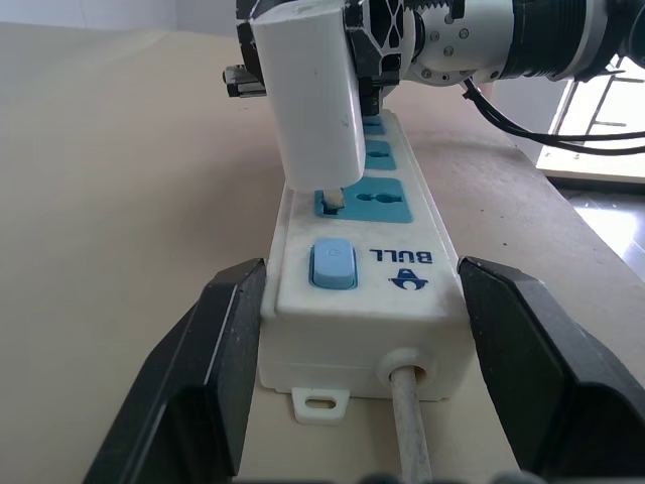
- distance from camera to the white charger near x=307, y=96 (inches): 3.7
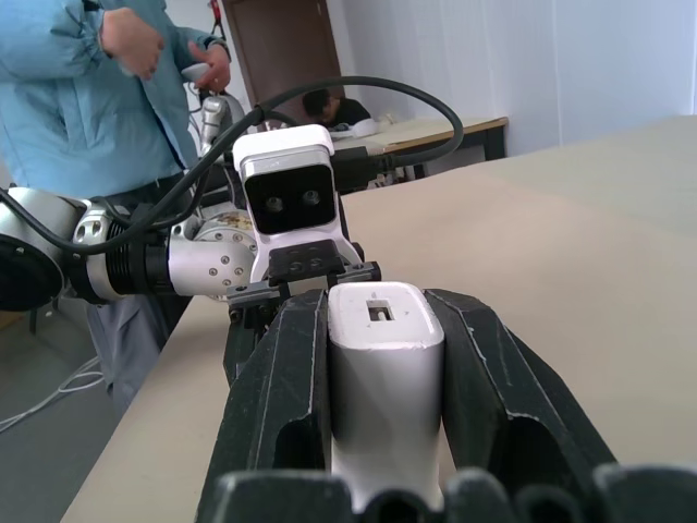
- distance from camera to the blue jacket near x=97, y=97 (inches): 33.6
